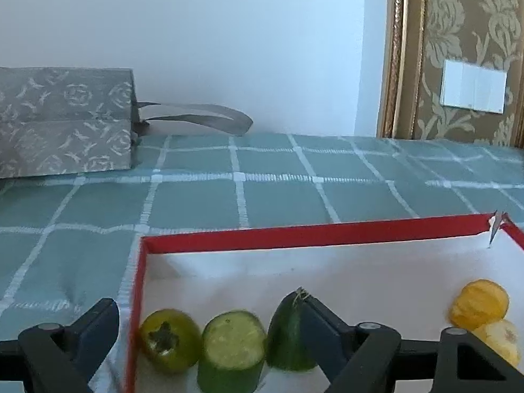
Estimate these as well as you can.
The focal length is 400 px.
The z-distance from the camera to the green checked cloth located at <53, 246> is 32 centimeters.
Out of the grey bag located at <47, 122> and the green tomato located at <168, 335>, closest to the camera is the green tomato.
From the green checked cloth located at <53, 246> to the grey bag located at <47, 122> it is 18 centimeters.
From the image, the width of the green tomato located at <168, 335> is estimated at 3 centimeters.
